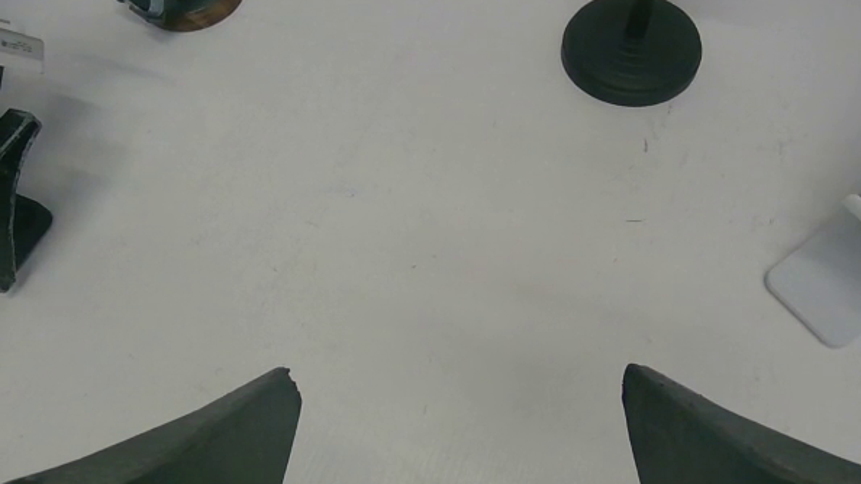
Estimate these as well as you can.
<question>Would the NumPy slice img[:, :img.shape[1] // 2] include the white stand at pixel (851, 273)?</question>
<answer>no</answer>
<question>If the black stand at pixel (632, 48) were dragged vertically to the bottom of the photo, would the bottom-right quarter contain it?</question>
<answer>yes</answer>
